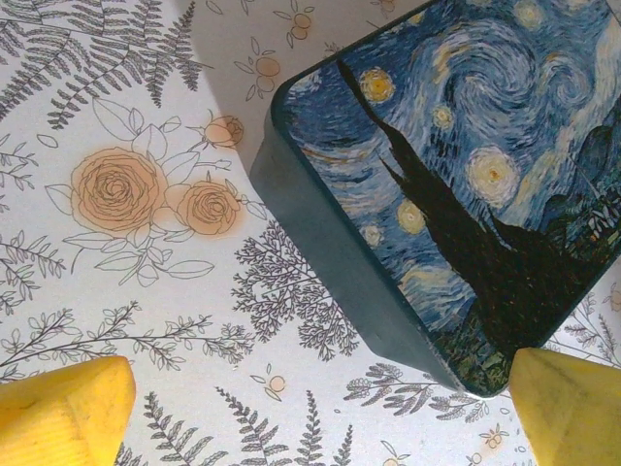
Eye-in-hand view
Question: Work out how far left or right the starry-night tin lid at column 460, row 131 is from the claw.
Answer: 52 millimetres right, more or less.

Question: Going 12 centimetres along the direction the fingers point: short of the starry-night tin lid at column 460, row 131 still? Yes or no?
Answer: No

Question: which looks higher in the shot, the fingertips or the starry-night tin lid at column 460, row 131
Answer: In the shot, the starry-night tin lid at column 460, row 131 appears higher than the fingertips.

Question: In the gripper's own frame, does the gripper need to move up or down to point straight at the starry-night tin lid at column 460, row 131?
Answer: Shift up.

